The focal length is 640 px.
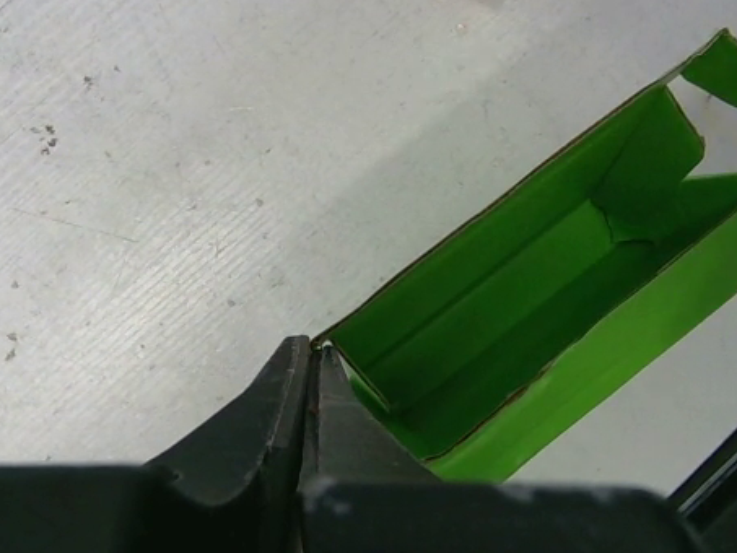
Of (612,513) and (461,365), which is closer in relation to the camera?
(612,513)

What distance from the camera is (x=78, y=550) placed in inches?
1.17

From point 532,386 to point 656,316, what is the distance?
0.035m

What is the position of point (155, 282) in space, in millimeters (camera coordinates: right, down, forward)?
(-80, 2, 236)

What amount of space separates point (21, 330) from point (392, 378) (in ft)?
0.453

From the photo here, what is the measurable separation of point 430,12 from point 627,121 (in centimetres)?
9.6

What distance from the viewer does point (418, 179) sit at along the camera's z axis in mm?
251

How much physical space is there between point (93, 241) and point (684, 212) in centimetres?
20.5

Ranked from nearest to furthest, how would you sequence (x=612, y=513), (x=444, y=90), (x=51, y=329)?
(x=612, y=513), (x=51, y=329), (x=444, y=90)

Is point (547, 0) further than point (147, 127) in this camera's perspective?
Yes

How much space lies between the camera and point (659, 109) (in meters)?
0.194

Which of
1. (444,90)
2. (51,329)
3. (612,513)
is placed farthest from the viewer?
(444,90)

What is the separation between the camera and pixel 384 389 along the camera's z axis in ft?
0.764

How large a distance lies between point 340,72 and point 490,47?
0.061m

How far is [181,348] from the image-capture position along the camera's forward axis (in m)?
0.236

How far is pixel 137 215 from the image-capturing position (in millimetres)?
236

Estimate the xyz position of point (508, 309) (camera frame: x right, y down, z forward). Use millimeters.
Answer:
(52, 12, 241)

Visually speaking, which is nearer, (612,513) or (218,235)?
(612,513)

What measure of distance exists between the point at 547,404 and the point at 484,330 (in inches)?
3.21

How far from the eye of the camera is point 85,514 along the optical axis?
3.1 centimetres

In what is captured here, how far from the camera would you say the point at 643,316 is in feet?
0.525

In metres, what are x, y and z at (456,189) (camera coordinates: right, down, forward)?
(0.034, -0.034, 0.252)

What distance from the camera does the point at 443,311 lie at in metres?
0.236
